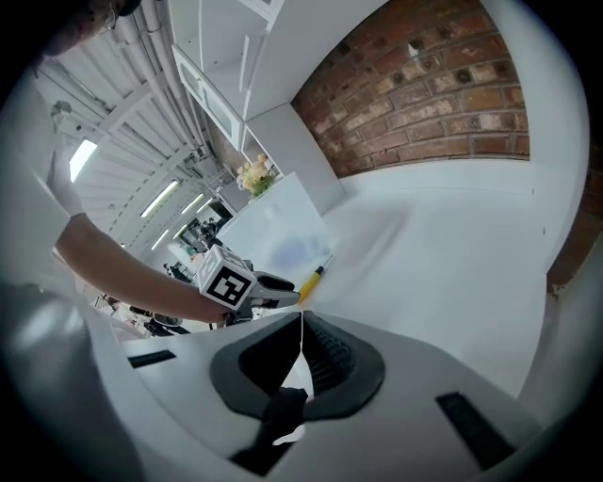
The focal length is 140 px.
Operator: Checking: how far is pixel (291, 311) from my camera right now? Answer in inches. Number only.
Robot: 13
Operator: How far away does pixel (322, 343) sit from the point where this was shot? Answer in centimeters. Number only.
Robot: 8
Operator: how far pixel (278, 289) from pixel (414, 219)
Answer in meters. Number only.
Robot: 0.37
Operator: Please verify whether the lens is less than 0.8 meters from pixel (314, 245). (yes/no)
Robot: Yes.
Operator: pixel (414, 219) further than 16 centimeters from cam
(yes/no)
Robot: Yes.
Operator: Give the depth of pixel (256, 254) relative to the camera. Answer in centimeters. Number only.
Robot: 33
